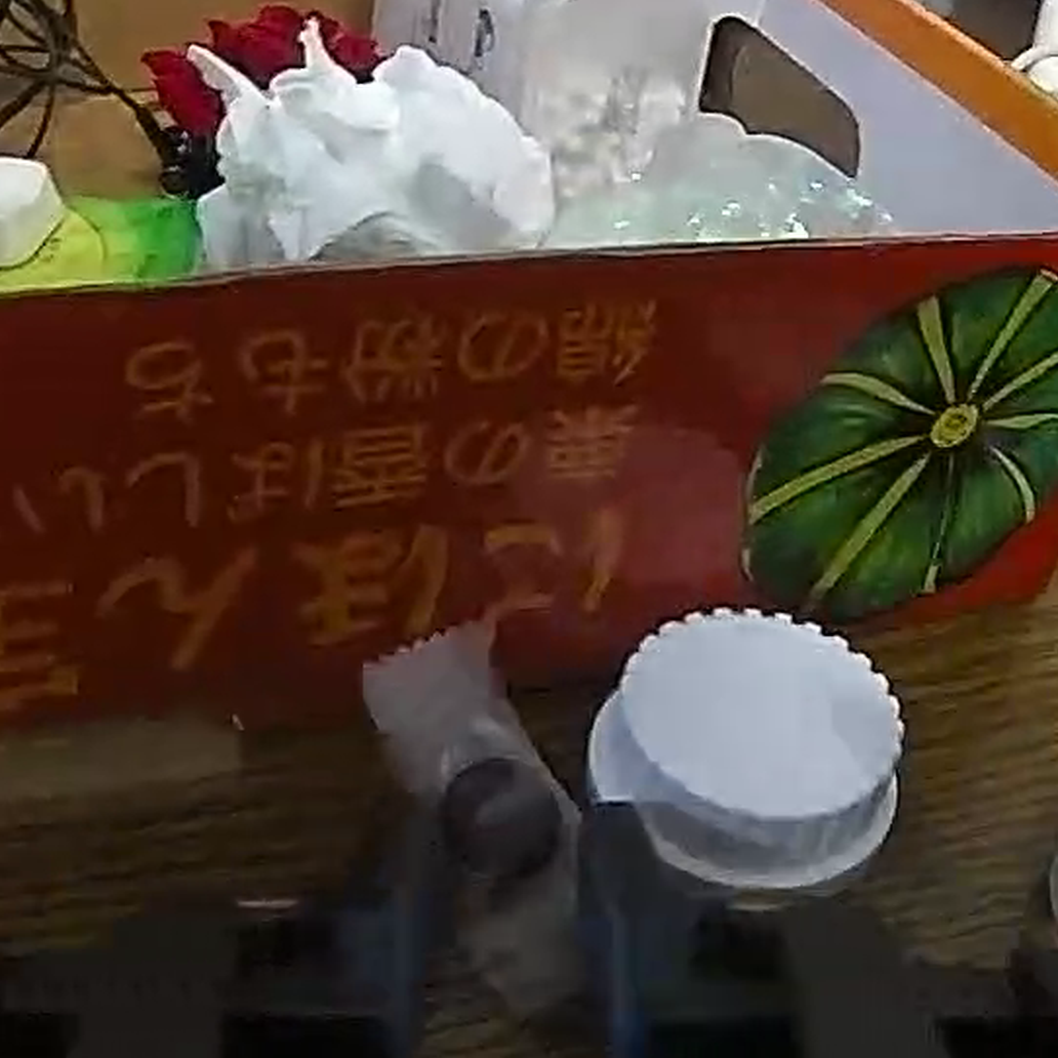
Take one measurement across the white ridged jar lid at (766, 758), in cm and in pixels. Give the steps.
True span ~ 3.7 cm
Endpoints: (613, 692), (894, 813)
Span in the image = sqrt((894 - 613)**2 + (813 - 692)**2) = 306 px
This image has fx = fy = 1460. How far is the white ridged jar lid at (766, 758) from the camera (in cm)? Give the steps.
Depth = focal length * true span / span in the image = 1460 * 3.7 / 306 = 17.7 cm
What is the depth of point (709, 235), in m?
0.201
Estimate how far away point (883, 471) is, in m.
0.191
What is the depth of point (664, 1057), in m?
0.093
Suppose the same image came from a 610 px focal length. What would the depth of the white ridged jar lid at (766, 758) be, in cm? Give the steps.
Depth = focal length * true span / span in the image = 610 * 3.7 / 306 = 7.4 cm
